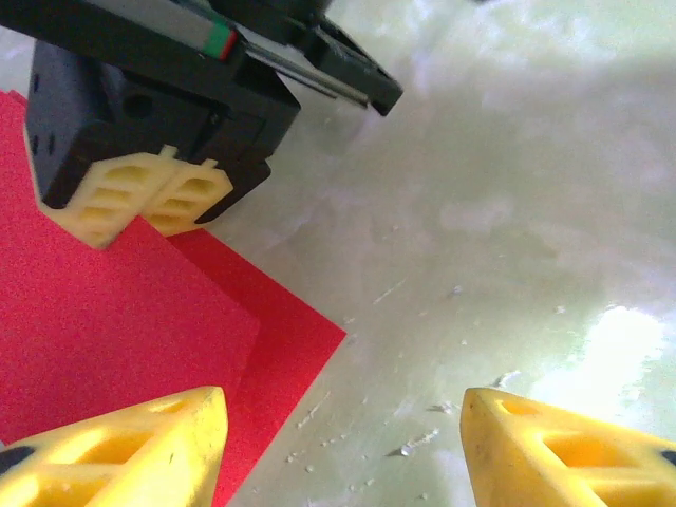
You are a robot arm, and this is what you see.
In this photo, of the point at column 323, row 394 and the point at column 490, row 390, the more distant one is the point at column 323, row 394.
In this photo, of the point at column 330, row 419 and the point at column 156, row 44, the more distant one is the point at column 330, row 419.
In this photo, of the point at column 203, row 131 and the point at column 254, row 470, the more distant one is the point at column 254, row 470.
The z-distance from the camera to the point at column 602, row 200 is 14.7 cm.
